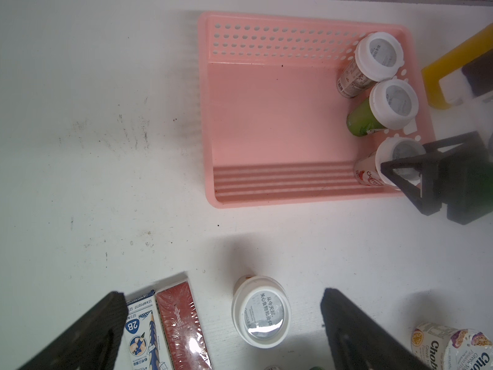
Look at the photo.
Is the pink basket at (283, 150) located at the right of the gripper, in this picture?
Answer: Yes.
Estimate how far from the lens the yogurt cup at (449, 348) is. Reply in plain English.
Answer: The camera is separated from the yogurt cup at (449, 348) by 28.3 centimetres.
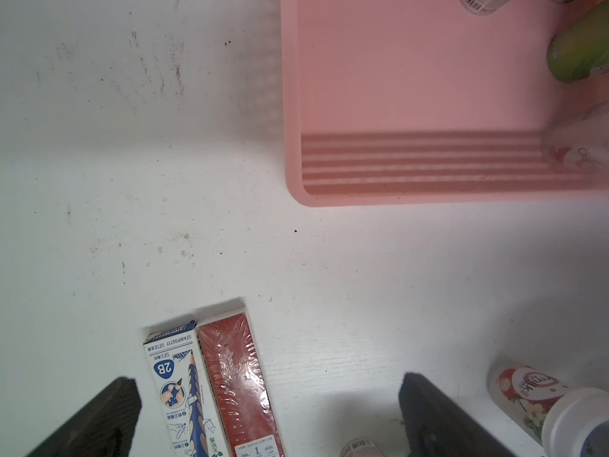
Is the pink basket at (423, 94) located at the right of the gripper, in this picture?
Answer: Yes.
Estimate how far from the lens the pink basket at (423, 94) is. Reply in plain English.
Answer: The camera is separated from the pink basket at (423, 94) by 26.8 centimetres.
